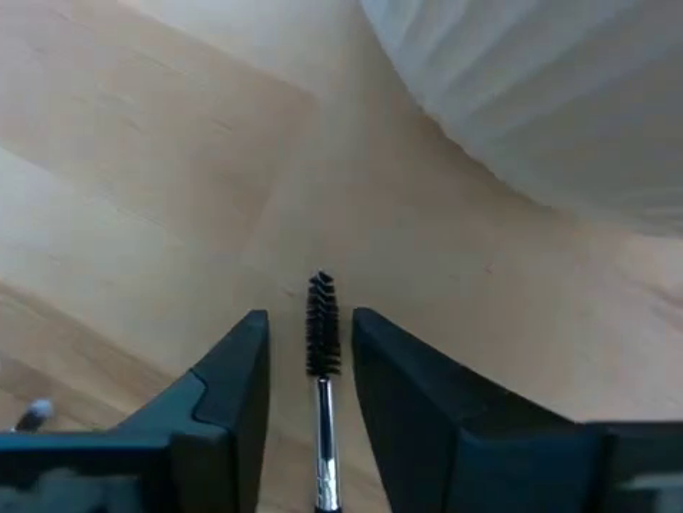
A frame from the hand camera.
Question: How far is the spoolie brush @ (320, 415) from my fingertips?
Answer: My estimate: 1.9 centimetres.

